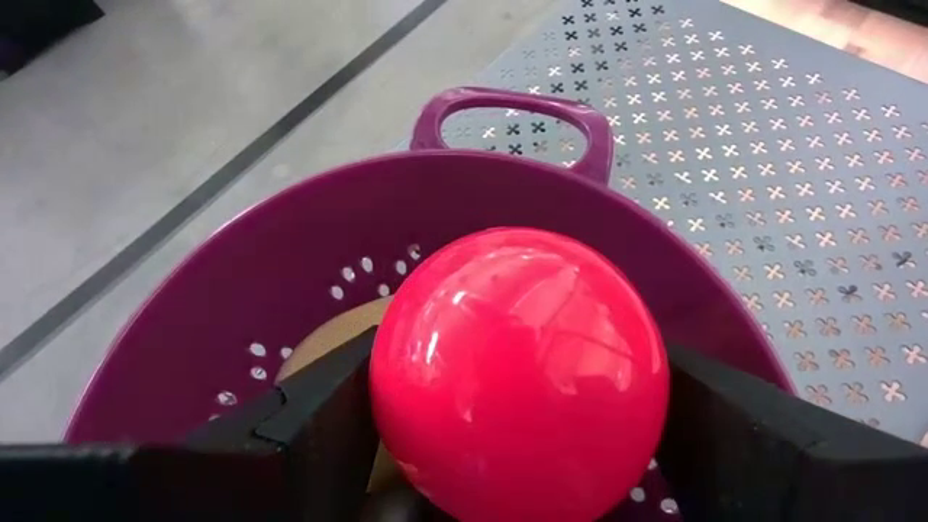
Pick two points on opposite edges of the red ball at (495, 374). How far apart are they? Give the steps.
Actual size ≈ 5.1 cm
Edges: (369, 374), (669, 374)
Apparent size = 669 - 369 = 300 px
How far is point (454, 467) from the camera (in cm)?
7.0
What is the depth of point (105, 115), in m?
1.76
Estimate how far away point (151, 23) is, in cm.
196.5
